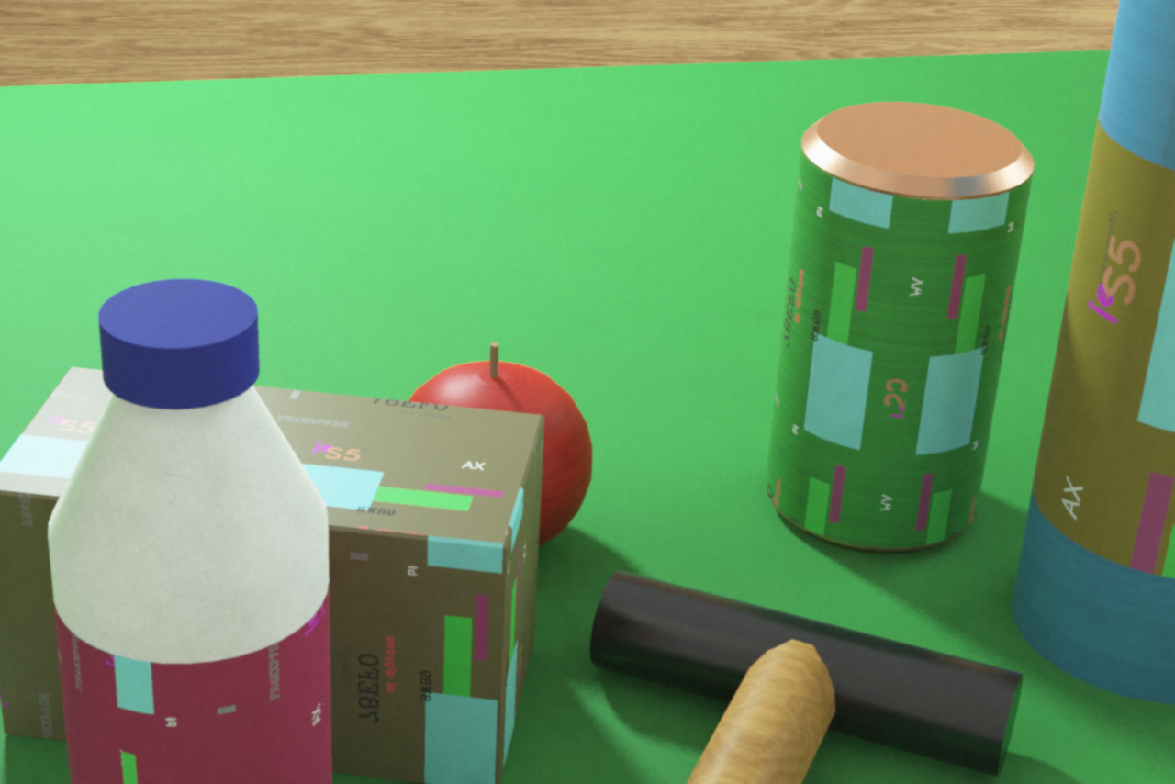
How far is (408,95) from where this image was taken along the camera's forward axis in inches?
36.78

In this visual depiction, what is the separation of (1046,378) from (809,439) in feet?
0.502

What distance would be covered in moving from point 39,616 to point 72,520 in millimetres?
111

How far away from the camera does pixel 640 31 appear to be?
2.789 meters

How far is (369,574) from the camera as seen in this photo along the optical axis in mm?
479

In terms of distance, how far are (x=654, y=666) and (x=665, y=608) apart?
15 millimetres

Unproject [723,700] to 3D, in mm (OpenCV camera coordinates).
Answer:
(36, 82, 538)

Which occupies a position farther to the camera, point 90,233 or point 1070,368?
point 90,233

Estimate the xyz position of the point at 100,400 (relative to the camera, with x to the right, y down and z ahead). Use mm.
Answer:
(-125, 2, 521)

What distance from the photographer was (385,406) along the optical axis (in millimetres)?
526

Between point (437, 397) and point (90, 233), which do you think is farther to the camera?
point (90, 233)

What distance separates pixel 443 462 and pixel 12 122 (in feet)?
1.491

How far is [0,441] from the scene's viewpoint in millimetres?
644

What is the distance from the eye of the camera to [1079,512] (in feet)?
1.780

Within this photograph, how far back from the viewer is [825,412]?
23.29 inches

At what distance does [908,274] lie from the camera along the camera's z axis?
562 mm

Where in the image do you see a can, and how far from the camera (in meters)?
(894, 323), 0.570 meters

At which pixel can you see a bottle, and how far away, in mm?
(190, 560), 387 mm

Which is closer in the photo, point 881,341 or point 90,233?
point 881,341
